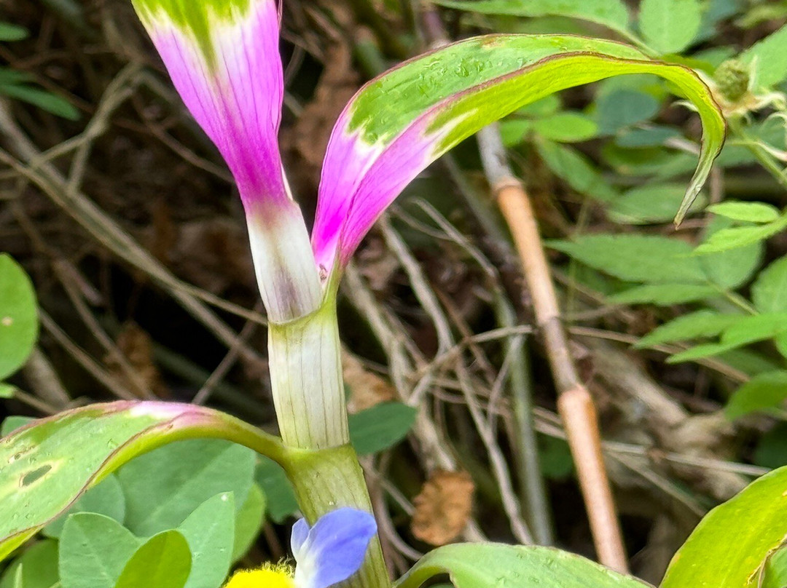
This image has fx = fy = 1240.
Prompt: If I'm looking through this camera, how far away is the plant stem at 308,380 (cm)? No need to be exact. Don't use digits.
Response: Twenty-one centimetres.

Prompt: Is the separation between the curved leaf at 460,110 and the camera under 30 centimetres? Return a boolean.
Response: True

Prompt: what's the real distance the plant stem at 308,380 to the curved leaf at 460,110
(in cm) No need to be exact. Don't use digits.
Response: Five centimetres.

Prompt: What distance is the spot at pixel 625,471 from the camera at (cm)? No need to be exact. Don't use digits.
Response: Thirty-nine centimetres.

